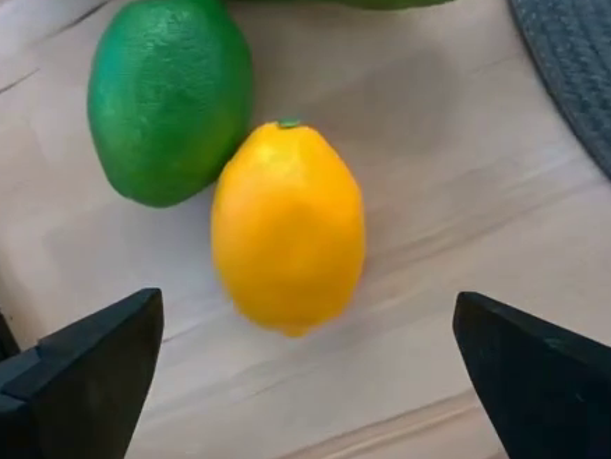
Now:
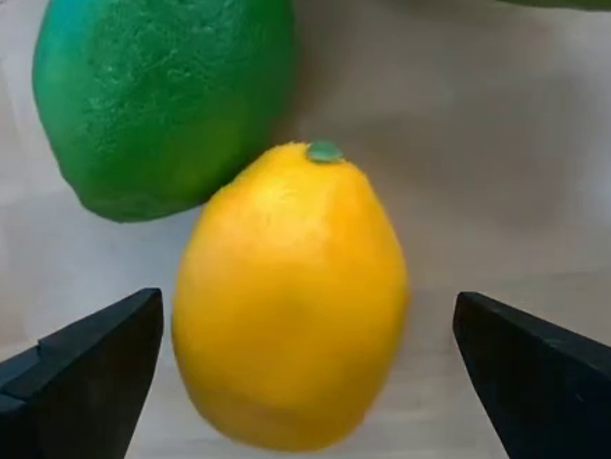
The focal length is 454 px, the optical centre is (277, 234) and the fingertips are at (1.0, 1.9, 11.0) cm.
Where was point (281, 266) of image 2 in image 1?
[280, 192]
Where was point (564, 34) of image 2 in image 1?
[418, 23]
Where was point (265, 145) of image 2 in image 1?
[249, 130]
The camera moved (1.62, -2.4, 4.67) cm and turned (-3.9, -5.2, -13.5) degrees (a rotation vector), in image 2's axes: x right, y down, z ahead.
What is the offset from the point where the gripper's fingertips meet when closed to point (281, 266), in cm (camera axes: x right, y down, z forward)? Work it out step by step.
Match in image 1: (280, 192)
Lens distortion: small
Corrected for the turn = (280, 192) rotated by (3.9, 5.2, 13.5) degrees = (335, 167)
Disparity in y = 167 - 266 = -99 px
Pixels from centre = 167 - 234 = -67 px
Depth = (focal length * move down - pixels from centre * move ahead) / disparity = (454 * (-2.4) - (-67) * 4.67) / (-99) = (-1089.6 - (-312.89)) / (-99) = -776.71 / (-99) = 7.8 cm
Right of the camera = (x - centre x) * depth / focal length = (281 - 277) * 7.8 / 454 = 0.1 cm
Down from the camera = (y - centre y) * depth / focal length = (266 - 234) * 7.8 / 454 = 0.5 cm
From the fingertips = (right, down, depth) - fingertips = (0.1, 0.5, 7.8) - (1.0, 1.9, 11.0) = (-0.9, -1.4, -3.2) cm
Between the fingers? no
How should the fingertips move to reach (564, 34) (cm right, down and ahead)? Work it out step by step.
Match in image 1: (418, 23)
Lens distortion: small
Corrected for the turn = (418, 23) rotated by (3.9, 5.2, 13.5) degrees = (523, 22)
Disparity in x = 523 - 564 = -41 px
Pixels from centre = 523 - 277 = 246 px
Depth = (focal length * move right - pixels from centre * move ahead) / disparity = (454 * 1.62 - 246 * 4.67) / (-41) = (735.48 - 1148.82) / (-41) = -413.34 / (-41) = 10.1 cm
Right of the camera = (x - centre x) * depth / focal length = (564 - 277) * 10.1 / 454 = 6.4 cm
Down from the camera = (y - centre y) * depth / focal length = (34 - 234) * 10.1 / 454 = -4.4 cm
From the fingertips = (right, down, depth) - fingertips = (6.4, -4.4, 10.1) - (1.0, 1.9, 11.0) = (5.4, -6.3, -0.9) cm
Between the fingers? no
